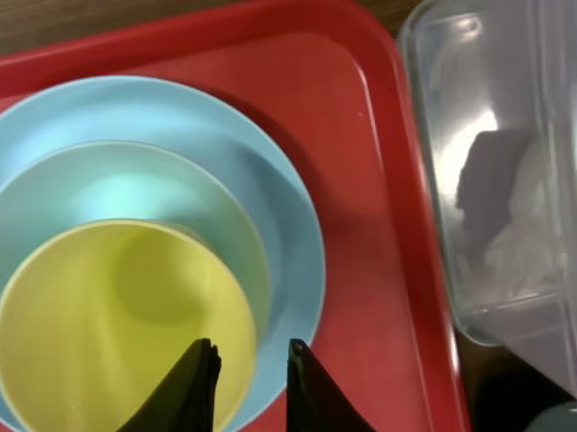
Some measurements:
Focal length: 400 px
Prompt: Left or right of the gripper: the light blue bowl at (106,112)?
Response: left

Prompt: Forward distance along the gripper's pointing direction, fingertips to the light blue plate at (301,245)? Spell it out.
Response: ten centimetres

Prompt: Gripper pointing at the light blue plate at (301,245) with under 2 centimetres of offset from its axis? Yes or no?
Response: no

Prompt: Up or down, in the image from the gripper's camera, to point the fingers at the light blue bowl at (106,112)?
Response: up

Prompt: I need the approach-axis distance from the fingertips to the light blue bowl at (106,112). Spell it out.
Response: twelve centimetres

